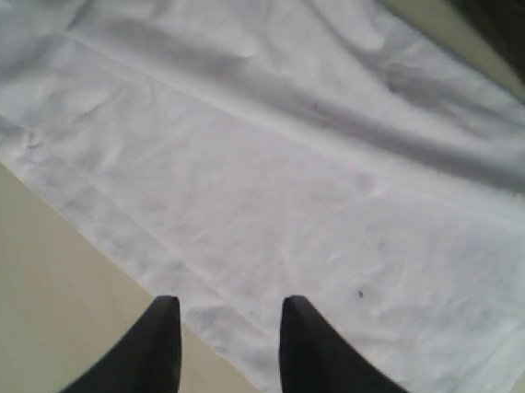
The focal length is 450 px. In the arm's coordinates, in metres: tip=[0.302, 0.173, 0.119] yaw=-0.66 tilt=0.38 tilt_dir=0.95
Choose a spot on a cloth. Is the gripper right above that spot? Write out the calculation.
Cloth: pixel (253, 152)
Going straight down, the gripper lands at: (226, 266)
Error right in the picture ≈ 0.015 m
Error up in the picture ≈ 0.064 m
Picture right, in the arm's axes = (cos(yaw), sin(yaw)) = (cos(-0.66), sin(-0.66)) = (0.790, -0.613)
Picture up, in the arm's axes = (-sin(yaw), cos(yaw)) = (0.613, 0.790)
Move = error right · picture right + error up · picture up = 0.015 · (0.790, -0.613) + 0.064 · (0.613, 0.790) = (0.051, 0.041) m
Target = tip + move = (0.302, 0.173) + (0.051, 0.041) = (0.353, 0.214) m
Distance to move = √(0.051² + 0.041²) = 0.065 m
Lined up (within 0.02 m)? 0.065 ≥ 0.02, so no
